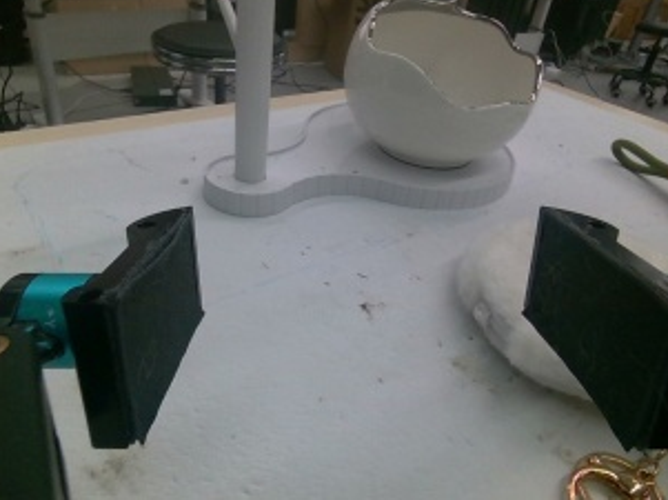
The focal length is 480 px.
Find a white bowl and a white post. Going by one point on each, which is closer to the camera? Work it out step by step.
White bowl: at (444, 112), depth ≈ 29.7 cm
White post: at (247, 23), depth ≈ 25.7 cm
Compare the depths: 25.7 < 29.7
Answer: white post
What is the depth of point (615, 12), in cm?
346.7
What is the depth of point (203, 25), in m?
1.245
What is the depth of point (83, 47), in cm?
167.0
